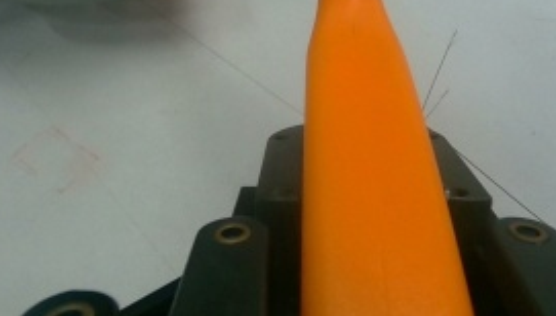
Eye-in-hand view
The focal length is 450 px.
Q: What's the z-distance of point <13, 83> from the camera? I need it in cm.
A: Depth: 27.3 cm.
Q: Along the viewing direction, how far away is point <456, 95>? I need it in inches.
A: 8.4 in or so.
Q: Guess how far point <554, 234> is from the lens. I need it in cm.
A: Roughly 6.9 cm from the viewpoint.
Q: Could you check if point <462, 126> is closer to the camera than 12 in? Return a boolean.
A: True
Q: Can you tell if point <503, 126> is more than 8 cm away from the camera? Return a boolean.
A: True
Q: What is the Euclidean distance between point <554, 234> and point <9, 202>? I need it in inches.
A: About 9.0 in.
